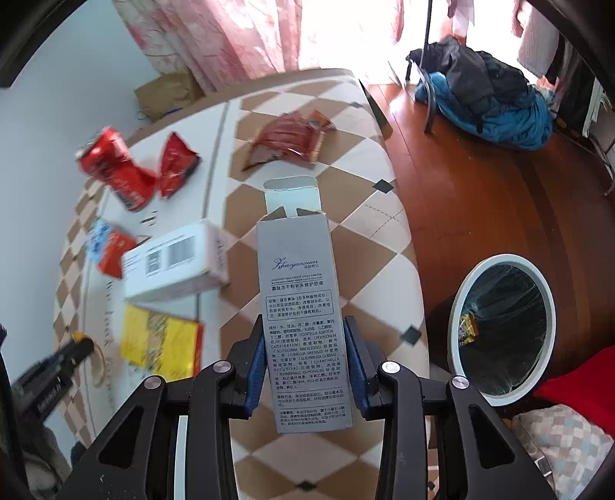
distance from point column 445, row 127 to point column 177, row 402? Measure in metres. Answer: 1.01 metres
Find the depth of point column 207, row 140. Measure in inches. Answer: 10 inches
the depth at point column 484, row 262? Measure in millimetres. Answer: 284 millimetres
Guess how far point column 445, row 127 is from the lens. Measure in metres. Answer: 0.68 metres
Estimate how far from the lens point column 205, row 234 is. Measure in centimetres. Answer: 16 centimetres
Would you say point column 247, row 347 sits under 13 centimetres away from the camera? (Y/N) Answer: Y
